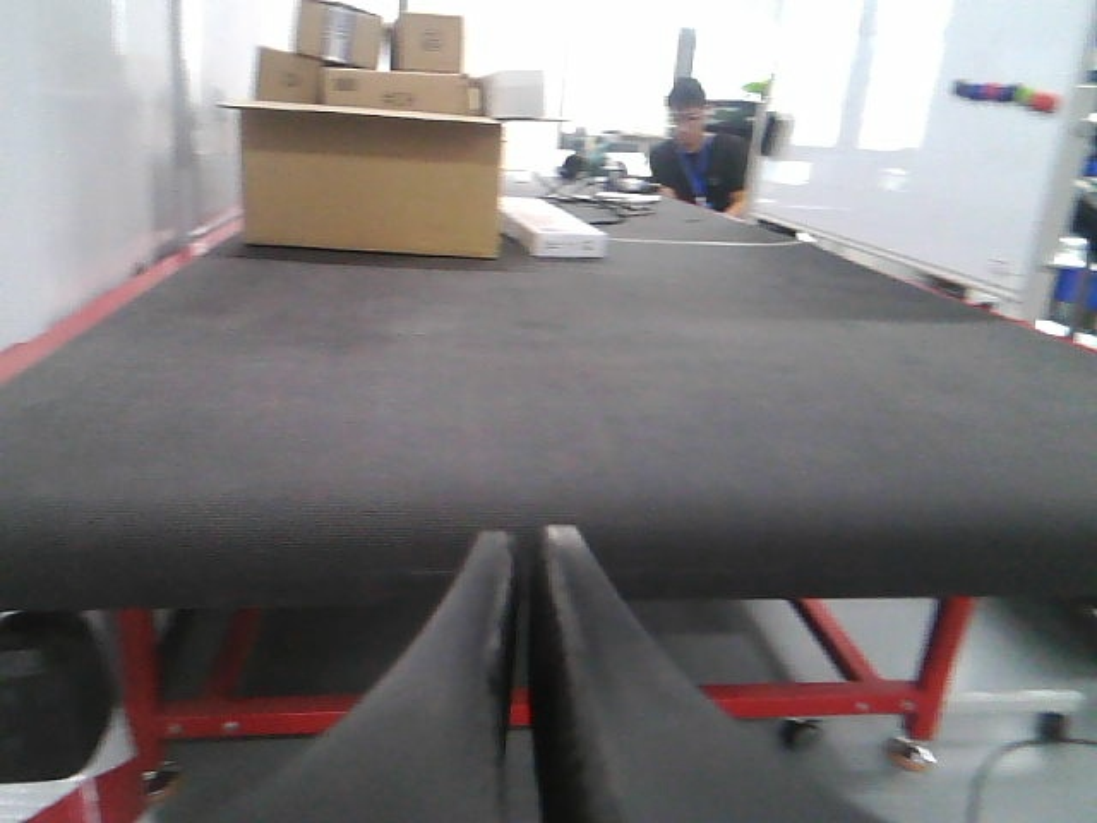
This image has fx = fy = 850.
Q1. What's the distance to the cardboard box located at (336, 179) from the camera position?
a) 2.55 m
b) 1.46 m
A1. b)

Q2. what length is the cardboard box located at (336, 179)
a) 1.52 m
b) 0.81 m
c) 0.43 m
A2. c)

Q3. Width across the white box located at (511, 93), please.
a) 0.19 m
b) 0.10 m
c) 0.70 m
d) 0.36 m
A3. b)

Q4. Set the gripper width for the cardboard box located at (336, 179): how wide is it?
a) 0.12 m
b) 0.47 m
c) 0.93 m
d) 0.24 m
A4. d)

